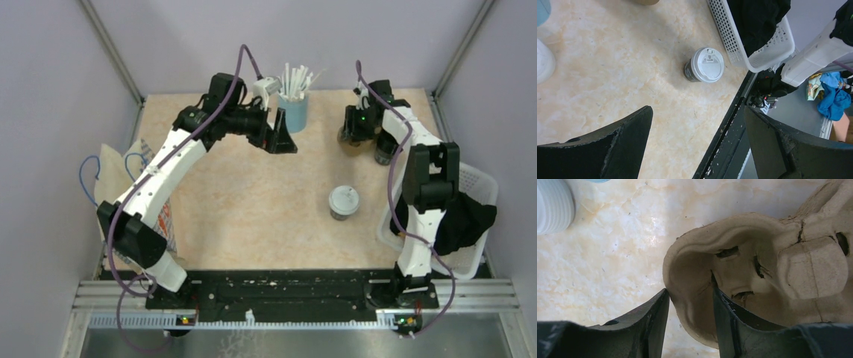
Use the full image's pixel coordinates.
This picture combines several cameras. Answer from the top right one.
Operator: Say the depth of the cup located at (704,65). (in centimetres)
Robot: 38.4 centimetres.
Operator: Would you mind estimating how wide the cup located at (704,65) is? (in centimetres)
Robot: 9.9 centimetres.
